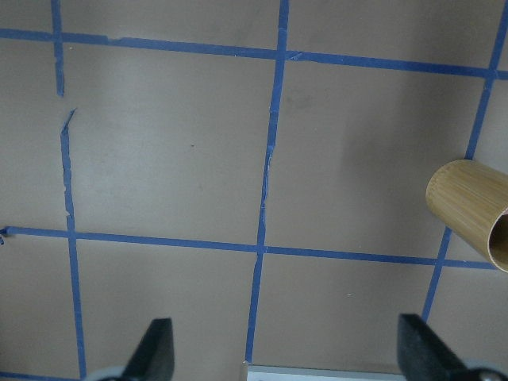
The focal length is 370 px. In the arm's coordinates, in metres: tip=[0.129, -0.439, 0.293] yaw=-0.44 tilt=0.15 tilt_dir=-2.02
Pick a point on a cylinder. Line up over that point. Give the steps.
Cylinder: pixel (466, 194)
Spot straight below the gripper: (266, 176)
Gap right in the image: about 0.206 m
Gap up in the image: about -0.010 m
Image right, in the arm's axes = (cos(yaw), sin(yaw)) = (cos(-0.44), sin(-0.44)) = (0.905, -0.426)
Image up, in the arm's axes = (-sin(yaw), cos(yaw)) = (0.426, 0.905)
Move = gap right * image right + gap up * image up = 0.206 * (0.905, -0.426) + (-0.010) * (0.426, 0.905) = (0.182, -0.097) m
Goal = tip + move = (0.129, -0.439) + (0.182, -0.097) = (0.311, -0.536) m
Distance to move = sqrt(0.182^2 + (-0.097)^2) = 0.206 m
Already lined up (within 0.02 m)? 0.206 >= 0.02, so no
